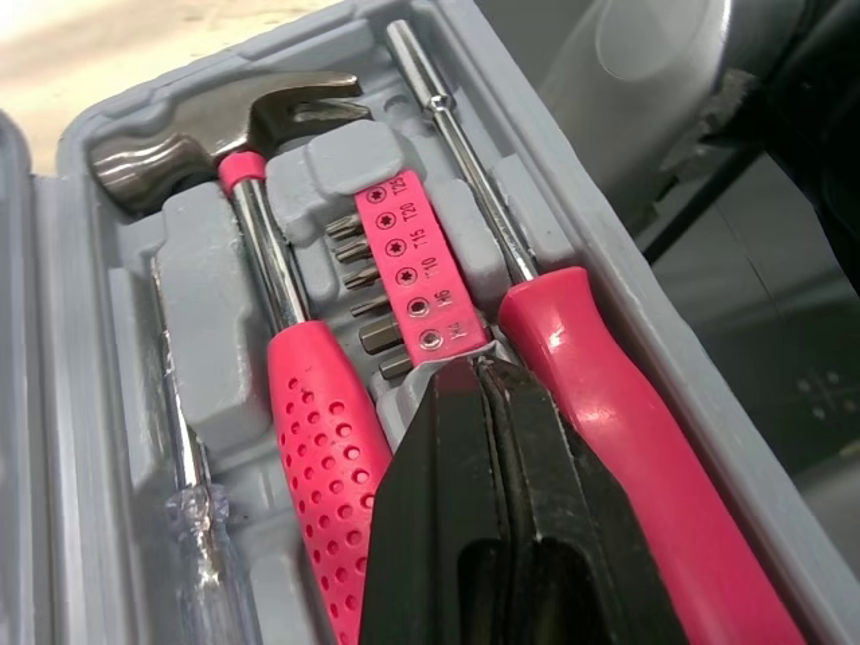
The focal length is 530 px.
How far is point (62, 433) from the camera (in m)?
0.102
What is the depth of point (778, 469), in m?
0.086
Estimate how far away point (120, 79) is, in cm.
16.2
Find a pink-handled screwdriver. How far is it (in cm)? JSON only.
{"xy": [618, 405], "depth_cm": 8.9}
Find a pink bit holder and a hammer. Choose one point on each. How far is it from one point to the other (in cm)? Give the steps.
Pink bit holder: at (401, 262), depth ≈ 11.0 cm
Hammer: at (262, 276), depth ≈ 11.6 cm
Gap across the image ≈ 3.1 cm
Depth gap = 11.6 - 11.0 = 0.6 cm
Distance = sqrt(gap across the image^2 + depth gap^2) = sqrt(3.1^2 + 0.6^2) = 3.2 cm
